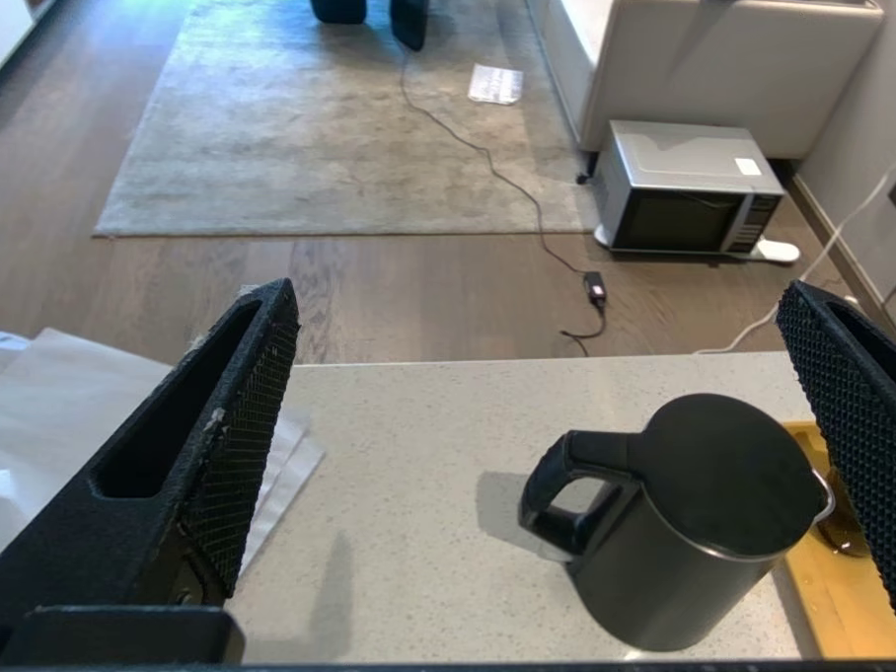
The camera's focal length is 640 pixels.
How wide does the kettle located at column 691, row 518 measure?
14.3cm
